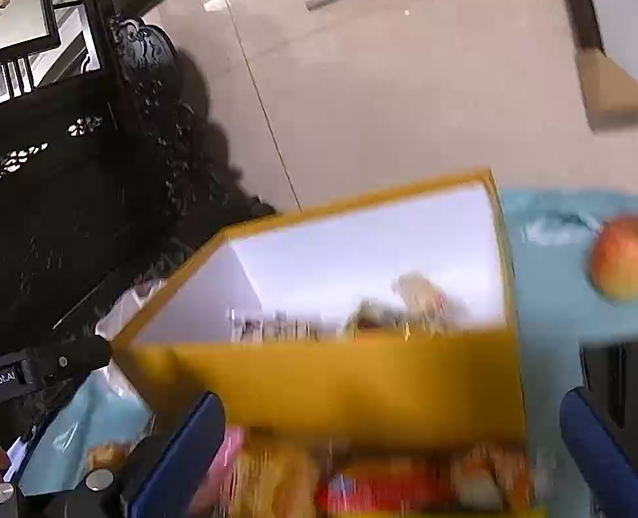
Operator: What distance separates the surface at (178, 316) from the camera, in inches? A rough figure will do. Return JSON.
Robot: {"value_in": 16}
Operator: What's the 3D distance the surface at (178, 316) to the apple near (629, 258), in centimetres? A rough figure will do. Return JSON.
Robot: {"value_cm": 43}
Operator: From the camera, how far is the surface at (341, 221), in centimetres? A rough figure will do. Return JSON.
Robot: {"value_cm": 43}
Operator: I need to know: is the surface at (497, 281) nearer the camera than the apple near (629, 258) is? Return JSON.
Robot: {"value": false}
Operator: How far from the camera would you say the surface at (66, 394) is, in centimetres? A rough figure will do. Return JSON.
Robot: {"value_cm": 44}
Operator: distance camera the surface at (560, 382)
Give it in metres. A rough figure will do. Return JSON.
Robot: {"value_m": 0.25}
